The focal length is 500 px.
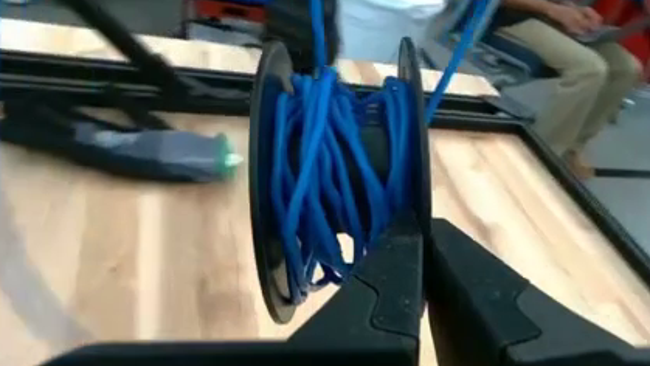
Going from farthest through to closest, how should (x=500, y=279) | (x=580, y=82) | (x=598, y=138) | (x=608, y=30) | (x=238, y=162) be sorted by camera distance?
1. (x=598, y=138)
2. (x=608, y=30)
3. (x=580, y=82)
4. (x=238, y=162)
5. (x=500, y=279)

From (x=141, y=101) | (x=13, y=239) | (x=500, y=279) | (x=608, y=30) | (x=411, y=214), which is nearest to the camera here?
(x=500, y=279)

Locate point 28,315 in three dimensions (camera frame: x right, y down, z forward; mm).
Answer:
(-206, 92, 379)

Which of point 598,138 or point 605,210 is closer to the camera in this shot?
point 605,210

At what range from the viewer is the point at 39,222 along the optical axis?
44.1 centimetres

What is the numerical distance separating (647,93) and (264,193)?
3324 mm

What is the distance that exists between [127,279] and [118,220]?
66 mm

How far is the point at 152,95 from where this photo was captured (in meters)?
0.583

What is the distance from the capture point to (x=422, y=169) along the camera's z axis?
10.3 cm

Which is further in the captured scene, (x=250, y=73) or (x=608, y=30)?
(x=608, y=30)

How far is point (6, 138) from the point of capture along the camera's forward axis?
1.625 ft

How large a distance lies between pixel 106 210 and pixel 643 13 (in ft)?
10.678

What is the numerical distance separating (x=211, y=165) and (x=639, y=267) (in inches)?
19.84

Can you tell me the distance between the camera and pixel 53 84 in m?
0.557

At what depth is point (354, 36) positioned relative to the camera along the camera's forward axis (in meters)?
1.732

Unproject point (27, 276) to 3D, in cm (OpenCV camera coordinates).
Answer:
(-22.0, 6.9, 40.1)

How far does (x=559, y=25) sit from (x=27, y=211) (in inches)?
76.75

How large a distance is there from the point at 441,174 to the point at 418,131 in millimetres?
543

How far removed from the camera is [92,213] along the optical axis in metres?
0.460

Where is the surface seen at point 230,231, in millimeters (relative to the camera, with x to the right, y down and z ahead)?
(-86, 44, 481)

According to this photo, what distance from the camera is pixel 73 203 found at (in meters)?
0.463

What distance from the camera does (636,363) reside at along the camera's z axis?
0.108 ft

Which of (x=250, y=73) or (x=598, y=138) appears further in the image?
(x=598, y=138)
